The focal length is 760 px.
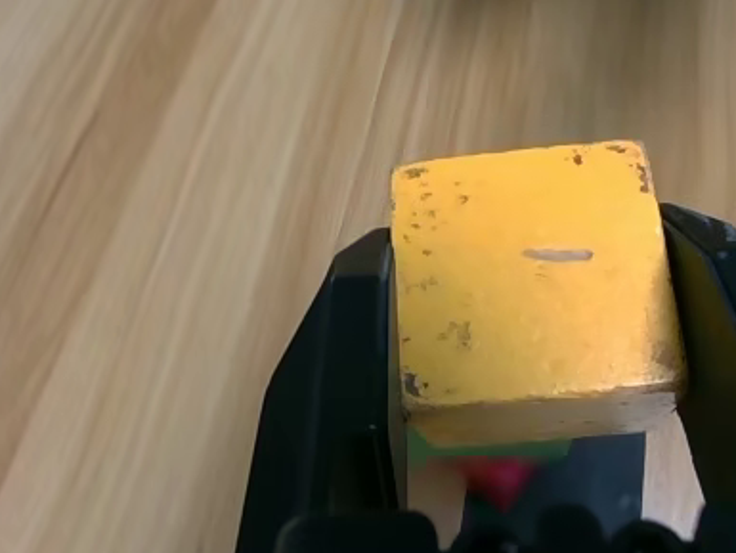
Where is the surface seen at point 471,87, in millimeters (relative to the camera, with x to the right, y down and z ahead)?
(38, -70, 271)

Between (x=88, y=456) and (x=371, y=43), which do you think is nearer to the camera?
(x=88, y=456)

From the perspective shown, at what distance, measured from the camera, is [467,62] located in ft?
0.905

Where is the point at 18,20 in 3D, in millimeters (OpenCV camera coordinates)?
(-142, -105, 310)

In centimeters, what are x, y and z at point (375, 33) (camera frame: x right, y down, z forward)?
(0.3, -9.4, 28.6)

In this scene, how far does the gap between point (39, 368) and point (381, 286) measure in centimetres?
17.7

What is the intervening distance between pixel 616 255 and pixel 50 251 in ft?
0.690

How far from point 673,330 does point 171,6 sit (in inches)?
10.30

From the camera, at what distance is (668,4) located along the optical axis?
27.4 cm

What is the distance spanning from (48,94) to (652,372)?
10.29 inches

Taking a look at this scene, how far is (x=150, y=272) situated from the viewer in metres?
0.256

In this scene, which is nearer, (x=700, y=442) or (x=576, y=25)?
(x=700, y=442)

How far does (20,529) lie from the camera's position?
0.744 ft

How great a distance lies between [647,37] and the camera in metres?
0.269

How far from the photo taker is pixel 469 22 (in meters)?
0.283

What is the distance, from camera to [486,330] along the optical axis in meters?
0.110

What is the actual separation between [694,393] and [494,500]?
11.6 centimetres

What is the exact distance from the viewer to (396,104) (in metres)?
0.272

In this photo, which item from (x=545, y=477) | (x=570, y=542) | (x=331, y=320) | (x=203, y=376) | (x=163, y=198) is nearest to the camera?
(x=570, y=542)

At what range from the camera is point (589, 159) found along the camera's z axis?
4.58 inches

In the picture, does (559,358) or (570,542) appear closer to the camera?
(570,542)

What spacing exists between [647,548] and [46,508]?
0.675 feet

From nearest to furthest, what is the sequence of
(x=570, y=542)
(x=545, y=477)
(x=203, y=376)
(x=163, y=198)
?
(x=570, y=542) < (x=545, y=477) < (x=203, y=376) < (x=163, y=198)
